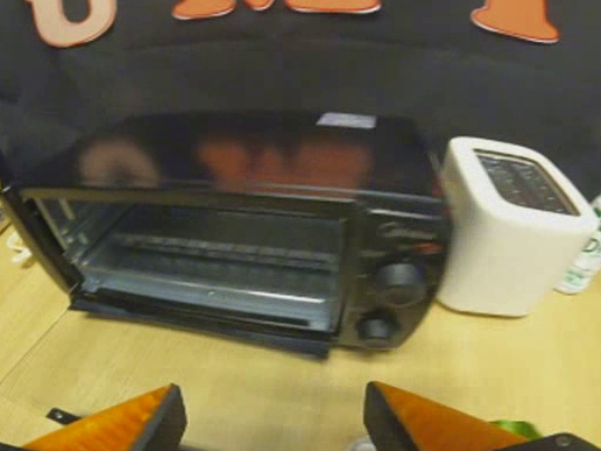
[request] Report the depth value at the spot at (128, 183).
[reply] 26.1 cm
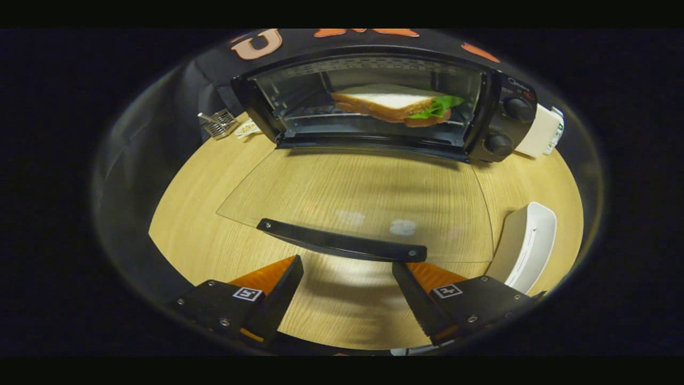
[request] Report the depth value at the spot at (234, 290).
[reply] 7.2 cm
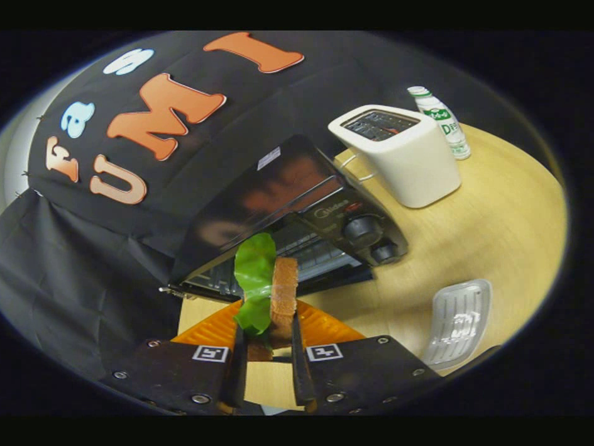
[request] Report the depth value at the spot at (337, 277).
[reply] 30.1 cm
